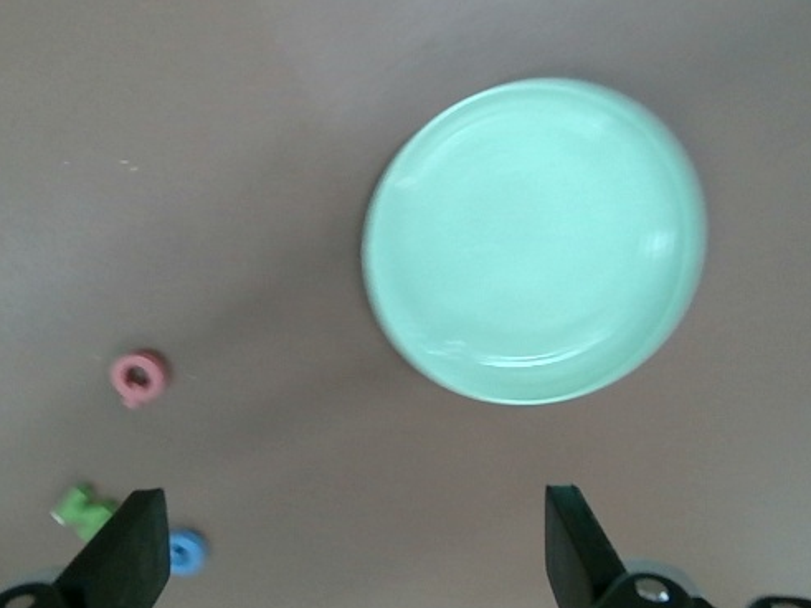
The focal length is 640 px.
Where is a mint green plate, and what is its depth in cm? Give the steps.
Pixel: (535, 240)
Edges: (362, 242), (706, 242)
Apparent span = 706 - 362 = 344 px
Physical span ≈ 20.4 cm
Depth = focal length × physical span / apparent span = 640 × 20.4 / 344 = 38.0 cm
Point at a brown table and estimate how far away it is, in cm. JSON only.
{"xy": [116, 81], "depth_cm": 37.5}
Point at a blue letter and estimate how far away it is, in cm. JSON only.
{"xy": [185, 551], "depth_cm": 45.6}
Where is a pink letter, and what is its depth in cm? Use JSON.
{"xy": [139, 377], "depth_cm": 42.6}
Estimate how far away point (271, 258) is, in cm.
40.4
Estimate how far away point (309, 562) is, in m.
0.46
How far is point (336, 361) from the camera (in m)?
0.42
